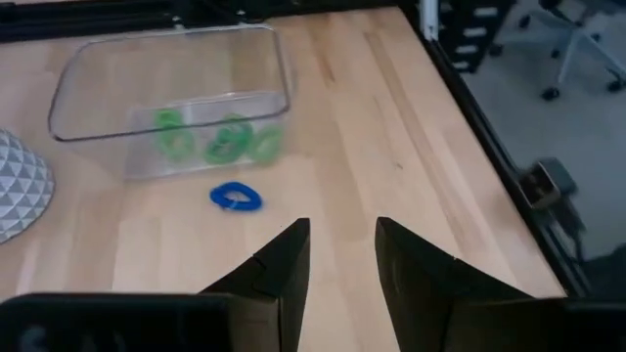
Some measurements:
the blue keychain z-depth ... 38.9 cm.
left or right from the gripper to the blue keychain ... Left.
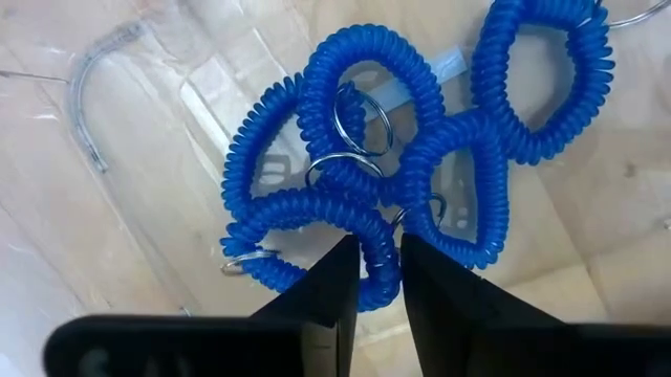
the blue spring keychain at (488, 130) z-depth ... 10.5 cm.
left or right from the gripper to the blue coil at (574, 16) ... Right.
